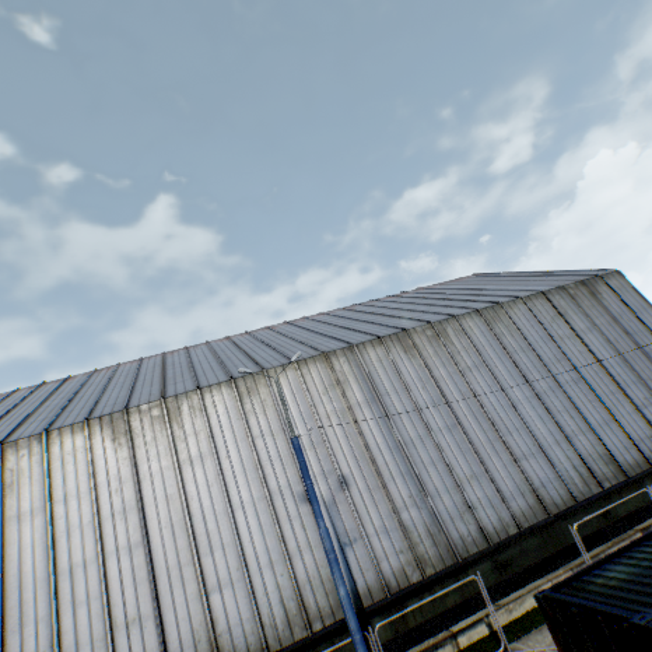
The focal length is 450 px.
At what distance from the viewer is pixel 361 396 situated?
777 inches

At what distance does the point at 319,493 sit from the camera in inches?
679

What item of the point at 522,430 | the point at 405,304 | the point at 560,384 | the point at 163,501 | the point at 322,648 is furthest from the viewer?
the point at 405,304

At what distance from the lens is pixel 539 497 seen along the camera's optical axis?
713 inches

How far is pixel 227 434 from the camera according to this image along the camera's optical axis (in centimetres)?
1805

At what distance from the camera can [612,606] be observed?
7779 millimetres

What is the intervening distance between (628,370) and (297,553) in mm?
18314

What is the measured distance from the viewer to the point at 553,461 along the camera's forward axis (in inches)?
755

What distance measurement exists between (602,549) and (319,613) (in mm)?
10801

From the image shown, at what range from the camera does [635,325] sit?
24.2m

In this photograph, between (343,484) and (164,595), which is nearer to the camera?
(164,595)

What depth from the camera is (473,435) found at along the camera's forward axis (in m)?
19.4

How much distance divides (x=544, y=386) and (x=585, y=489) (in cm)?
464

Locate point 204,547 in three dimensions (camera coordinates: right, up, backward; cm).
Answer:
(-420, -769, -1574)

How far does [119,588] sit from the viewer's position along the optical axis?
48.5ft

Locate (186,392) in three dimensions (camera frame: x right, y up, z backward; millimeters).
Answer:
(-5834, -2788, -18816)

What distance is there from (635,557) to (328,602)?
9819 mm

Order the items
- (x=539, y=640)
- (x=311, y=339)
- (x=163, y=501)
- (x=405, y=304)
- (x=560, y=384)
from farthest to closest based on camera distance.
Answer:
(x=405, y=304) → (x=311, y=339) → (x=560, y=384) → (x=163, y=501) → (x=539, y=640)

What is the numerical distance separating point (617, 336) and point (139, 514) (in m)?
24.0

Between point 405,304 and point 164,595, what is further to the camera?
point 405,304

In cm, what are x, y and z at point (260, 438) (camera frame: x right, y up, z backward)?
(-262, -453, -1813)

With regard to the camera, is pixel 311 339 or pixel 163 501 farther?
pixel 311 339

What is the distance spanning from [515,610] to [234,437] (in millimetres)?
11670
